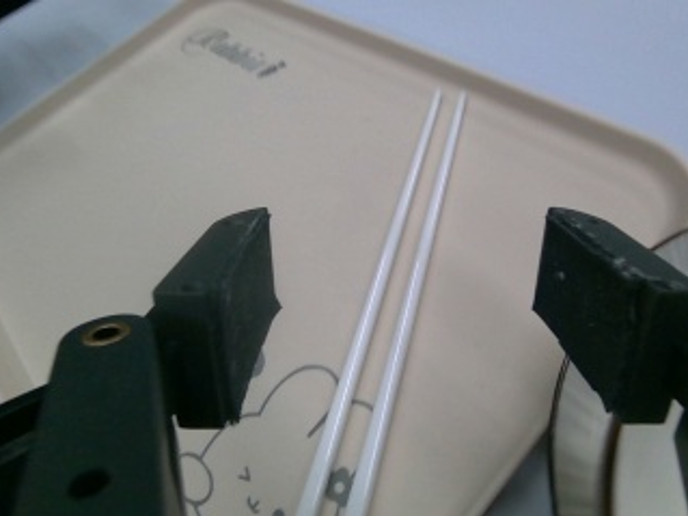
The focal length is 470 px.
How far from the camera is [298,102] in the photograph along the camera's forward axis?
0.922 ft

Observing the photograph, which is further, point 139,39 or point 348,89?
point 139,39

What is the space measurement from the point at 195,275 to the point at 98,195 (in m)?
0.246

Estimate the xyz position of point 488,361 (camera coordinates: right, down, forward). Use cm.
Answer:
(5.2, 3.7, 16.5)

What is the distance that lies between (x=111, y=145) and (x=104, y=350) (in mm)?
286

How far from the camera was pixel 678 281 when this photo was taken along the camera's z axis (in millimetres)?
71

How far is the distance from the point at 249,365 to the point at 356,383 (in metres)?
0.094

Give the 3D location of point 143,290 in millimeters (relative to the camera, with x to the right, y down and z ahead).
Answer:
(-97, 16, 237)

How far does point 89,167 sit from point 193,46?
0.120 metres

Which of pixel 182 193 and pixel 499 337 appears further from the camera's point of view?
pixel 182 193

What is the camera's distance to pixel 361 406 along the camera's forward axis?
17.0 centimetres

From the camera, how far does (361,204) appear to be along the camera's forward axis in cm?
22.4

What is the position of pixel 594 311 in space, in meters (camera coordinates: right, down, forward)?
(0.046, 0.010, 0.083)

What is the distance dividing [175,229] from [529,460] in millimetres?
199

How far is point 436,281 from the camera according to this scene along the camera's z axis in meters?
0.189

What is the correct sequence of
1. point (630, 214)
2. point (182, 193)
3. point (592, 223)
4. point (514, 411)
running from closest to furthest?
1. point (592, 223)
2. point (514, 411)
3. point (630, 214)
4. point (182, 193)

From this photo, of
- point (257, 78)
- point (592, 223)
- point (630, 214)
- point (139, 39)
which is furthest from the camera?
point (139, 39)

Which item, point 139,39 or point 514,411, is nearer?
point 514,411

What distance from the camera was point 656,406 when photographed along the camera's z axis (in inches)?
3.00

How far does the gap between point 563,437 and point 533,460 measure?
0.071 ft

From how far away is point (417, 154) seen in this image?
228 millimetres

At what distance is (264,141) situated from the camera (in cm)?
27.1

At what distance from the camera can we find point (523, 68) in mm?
242
